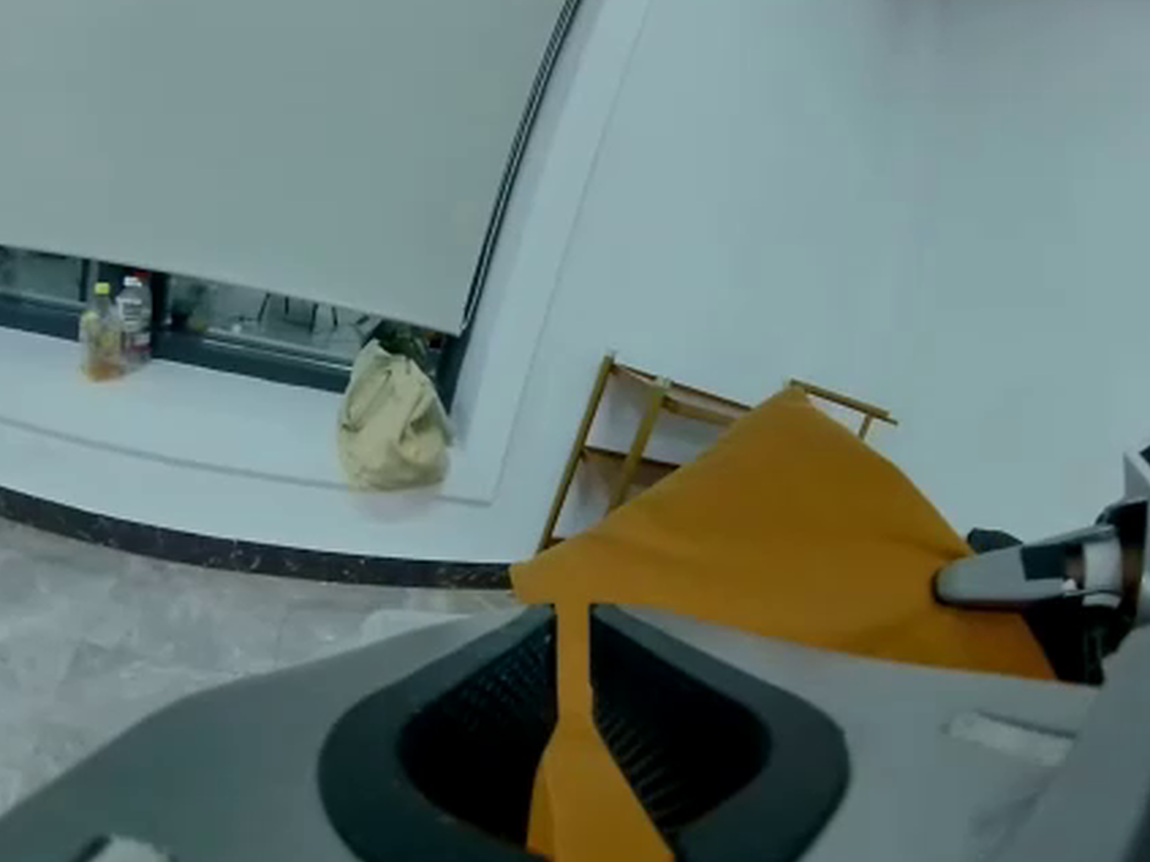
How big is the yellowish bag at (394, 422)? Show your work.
Real span ≈ 25.4 cm
Edges: (394, 354), (394, 488)
Span in the image = 488 − 354 = 134 px
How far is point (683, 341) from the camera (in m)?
0.99
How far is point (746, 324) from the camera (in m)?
1.05
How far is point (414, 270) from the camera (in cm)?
85.6
